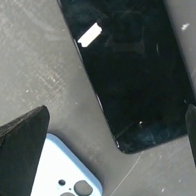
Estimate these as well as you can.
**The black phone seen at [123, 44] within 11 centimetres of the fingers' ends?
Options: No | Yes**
Yes

